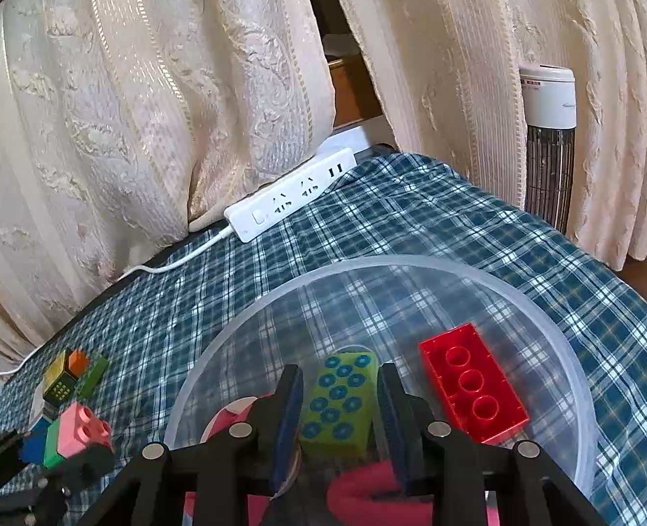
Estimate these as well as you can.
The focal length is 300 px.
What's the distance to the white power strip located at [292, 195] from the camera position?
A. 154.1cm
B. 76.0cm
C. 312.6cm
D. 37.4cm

D.

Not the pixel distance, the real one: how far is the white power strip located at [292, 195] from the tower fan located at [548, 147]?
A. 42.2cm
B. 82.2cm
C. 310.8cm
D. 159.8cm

A.

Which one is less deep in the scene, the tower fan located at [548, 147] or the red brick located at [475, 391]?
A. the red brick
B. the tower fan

A.

